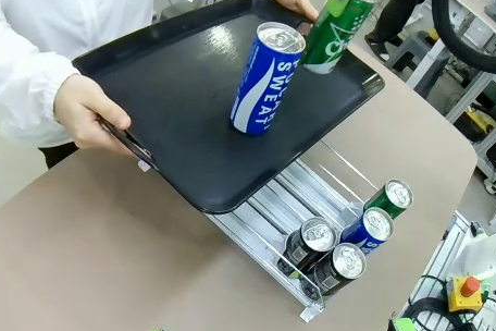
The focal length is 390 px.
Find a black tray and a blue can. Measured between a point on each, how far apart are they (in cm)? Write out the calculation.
Black tray: pixel (173, 72), depth ≈ 51.6 cm
Blue can: pixel (279, 45), depth ≈ 40.2 cm
Gap in the image plane ≈ 13.9 cm
Depth gap = 51.6 − 40.2 = 11.4 cm
Straight-line distance = √(gap in the image plane² + depth gap²) = √(13.9² + 11.4²) = 18.0 cm
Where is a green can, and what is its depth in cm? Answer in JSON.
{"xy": [395, 197], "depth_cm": 56.7}
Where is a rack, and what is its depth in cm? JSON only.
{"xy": [330, 189], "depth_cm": 71.5}
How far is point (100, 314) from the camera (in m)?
0.53
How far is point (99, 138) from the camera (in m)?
0.41
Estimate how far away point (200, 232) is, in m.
0.62
